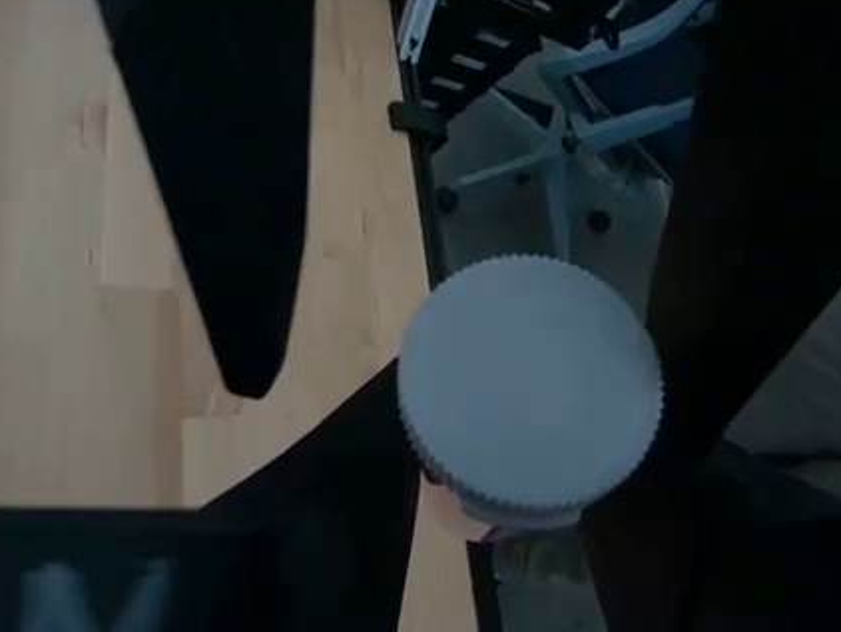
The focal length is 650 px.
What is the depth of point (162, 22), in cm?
5.3
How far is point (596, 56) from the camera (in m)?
1.405
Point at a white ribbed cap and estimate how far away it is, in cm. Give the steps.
Pixel: (529, 365)
Endpoints: (438, 288), (615, 483)
Span in pixels = √((615 − 438)² + (483 − 288)²) = 263 px
Actual span ≈ 2.8 cm
Distance from the camera = focal length × actual span ÷ span in pixels = 650 × 2.8 ÷ 263 = 6.9 cm
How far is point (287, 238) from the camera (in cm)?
7.2
